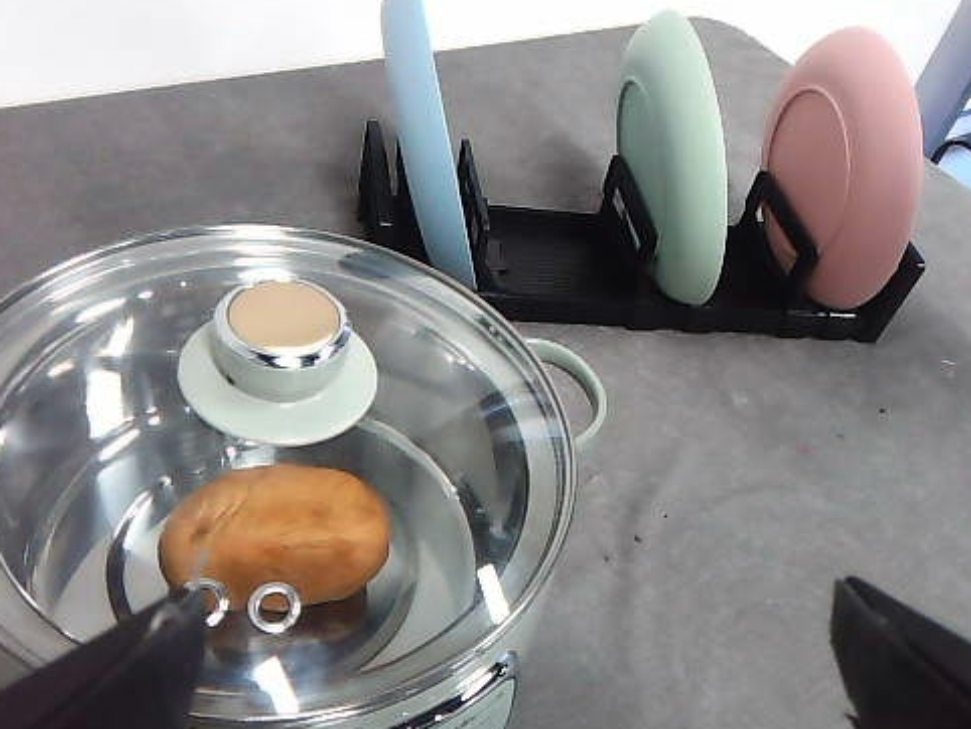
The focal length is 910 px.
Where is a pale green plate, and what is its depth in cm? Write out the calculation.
Position in the image: (669, 111)
Edges: (654, 18), (690, 302)
Size in the image = sqrt((690 - 654)^2 + (302 - 18)^2) = 286 px
Actual size ≈ 19.3 cm
Distance from the camera = focal length * actual size / size in the image = 910 * 19.3 / 286 = 61.4 cm
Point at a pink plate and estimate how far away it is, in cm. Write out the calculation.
Position in the image: (843, 135)
Edges: (810, 50), (891, 275)
Size in the image = sqrt((891 - 810)^2 + (275 - 50)^2) = 239 px
Actual size ≈ 17.5 cm
Distance from the camera = focal length * actual size / size in the image = 910 * 17.5 / 239 = 66.6 cm
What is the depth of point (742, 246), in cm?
76.9
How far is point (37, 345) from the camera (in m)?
0.37
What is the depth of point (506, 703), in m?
0.35
